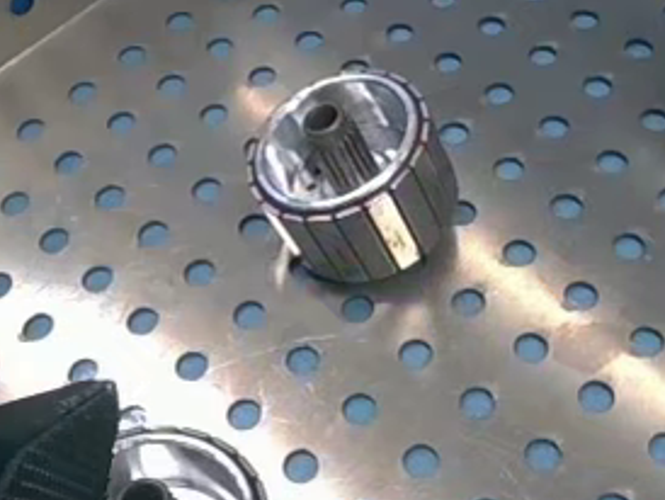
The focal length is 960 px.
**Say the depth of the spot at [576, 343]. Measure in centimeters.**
Roughly 19.5 centimeters.

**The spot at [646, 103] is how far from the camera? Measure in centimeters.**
About 22.9 centimeters.

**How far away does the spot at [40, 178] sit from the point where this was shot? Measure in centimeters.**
22.9 centimeters.

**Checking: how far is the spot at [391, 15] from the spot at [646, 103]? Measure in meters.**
About 0.068 meters apart.

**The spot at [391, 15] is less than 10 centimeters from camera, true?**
Nope

